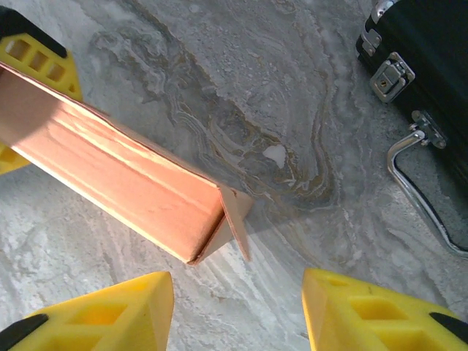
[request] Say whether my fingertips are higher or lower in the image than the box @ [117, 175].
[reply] lower
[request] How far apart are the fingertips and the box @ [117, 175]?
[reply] 0.085 m
